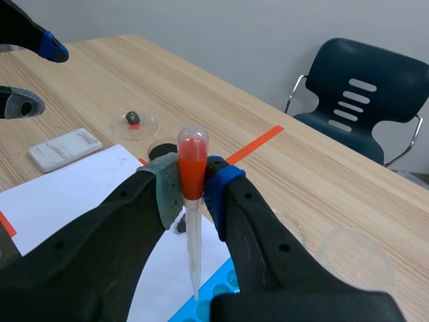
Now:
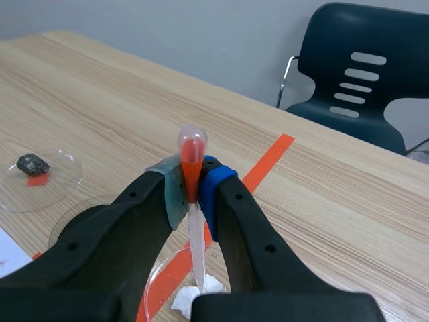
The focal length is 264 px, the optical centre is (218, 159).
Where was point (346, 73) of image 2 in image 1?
[344, 94]
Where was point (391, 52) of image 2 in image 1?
[380, 83]
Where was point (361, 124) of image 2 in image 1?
[352, 137]
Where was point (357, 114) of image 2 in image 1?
[350, 129]
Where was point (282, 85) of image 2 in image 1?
[291, 96]
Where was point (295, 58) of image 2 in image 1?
[304, 76]
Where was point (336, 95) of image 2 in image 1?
[334, 111]
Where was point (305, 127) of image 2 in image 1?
[293, 123]
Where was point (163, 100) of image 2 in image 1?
[204, 93]
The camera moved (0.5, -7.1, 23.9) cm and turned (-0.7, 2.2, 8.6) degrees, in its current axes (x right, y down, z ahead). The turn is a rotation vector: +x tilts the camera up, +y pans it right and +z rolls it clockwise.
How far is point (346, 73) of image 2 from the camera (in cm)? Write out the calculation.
In image 1: (344, 94)
Lens distortion: small
With the camera's turn undone = (344, 94) rotated by (0.7, -2.2, -8.6) degrees = (321, 75)
Disparity in x = 321 − 346 = -25 px
Pixels from centre = 321 − 218 = 103 px
Depth = (focal length × move right − pixels from centre × move ahead) ÷ disparity = (264 × 0.5 − 103 × 23.9) ÷ (-25) = (132 − 2461.7) ÷ (-25) = -2329.7 ÷ (-25) = 93.2 cm
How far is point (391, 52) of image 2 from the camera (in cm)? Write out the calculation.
In image 1: (380, 83)
Lens distortion: small
With the camera's turn undone = (380, 83) rotated by (0.7, -2.2, -8.6) degrees = (354, 59)
Disparity in x = 354 − 391 = -37 px
Pixels from centre = 354 − 218 = 136 px
Depth = (focal length × move right − pixels from centre × move ahead) ÷ disparity = (264 × 0.5 − 136 × 23.9) ÷ (-37) = (132 − 3250.4) ÷ (-37) = -3118.4 ÷ (-37) = 84.3 cm
